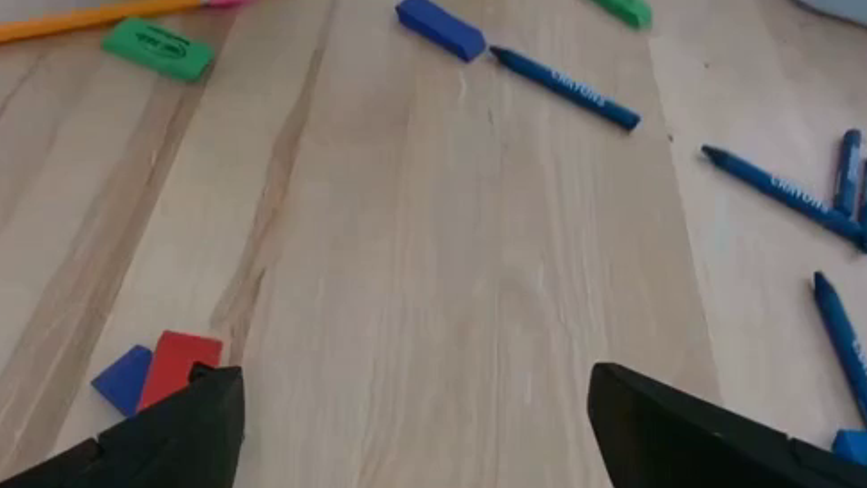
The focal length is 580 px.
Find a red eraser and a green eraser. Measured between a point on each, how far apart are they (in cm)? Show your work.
Red eraser: at (183, 365), depth ≈ 18.0 cm
Green eraser: at (158, 45), depth ≈ 25.9 cm
Difference across the image ≈ 13.9 cm
Depth difference = 25.9 - 18.0 = 7.9 cm
Total distance = √(difference across the image² + depth difference²) = √(13.9² + 7.9²) = 16.0 cm
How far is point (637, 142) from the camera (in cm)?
29.8
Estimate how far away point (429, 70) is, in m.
0.295
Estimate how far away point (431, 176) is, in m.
0.258
